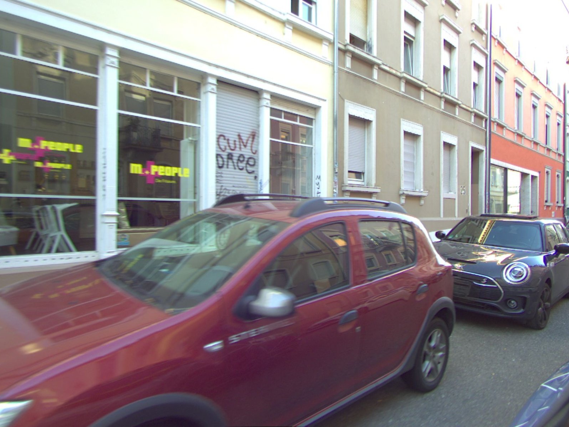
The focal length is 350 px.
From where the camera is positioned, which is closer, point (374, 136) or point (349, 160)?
point (349, 160)

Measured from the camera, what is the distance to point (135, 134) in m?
9.84

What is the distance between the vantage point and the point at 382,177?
377 inches

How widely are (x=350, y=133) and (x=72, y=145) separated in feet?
20.6

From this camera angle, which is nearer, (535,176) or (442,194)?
(442,194)

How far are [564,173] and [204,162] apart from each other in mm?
26497

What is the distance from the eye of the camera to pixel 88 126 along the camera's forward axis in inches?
355

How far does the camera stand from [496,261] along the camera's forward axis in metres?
4.94

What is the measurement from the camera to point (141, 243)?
2.71 meters

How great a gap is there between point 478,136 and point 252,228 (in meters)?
14.3

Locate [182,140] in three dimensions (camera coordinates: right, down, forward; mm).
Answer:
(-1873, -1295, 6388)

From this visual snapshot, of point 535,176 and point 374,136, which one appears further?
point 535,176

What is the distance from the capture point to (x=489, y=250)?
5.25 meters

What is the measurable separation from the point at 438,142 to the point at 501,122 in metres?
6.22

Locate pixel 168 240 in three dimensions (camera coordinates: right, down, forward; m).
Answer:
(-0.83, 0.18, 2.50)

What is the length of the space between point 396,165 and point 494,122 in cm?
800

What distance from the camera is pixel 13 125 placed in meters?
7.94

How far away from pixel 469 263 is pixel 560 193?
23459 mm

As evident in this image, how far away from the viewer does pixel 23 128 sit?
8.06 metres

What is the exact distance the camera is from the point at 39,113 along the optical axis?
8.28m

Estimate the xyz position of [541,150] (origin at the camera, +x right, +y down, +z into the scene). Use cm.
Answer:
(1408, -334, 2002)

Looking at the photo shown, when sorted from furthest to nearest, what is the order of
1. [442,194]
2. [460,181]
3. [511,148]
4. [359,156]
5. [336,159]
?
[511,148]
[460,181]
[442,194]
[359,156]
[336,159]

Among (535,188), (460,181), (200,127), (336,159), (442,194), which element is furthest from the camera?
(535,188)
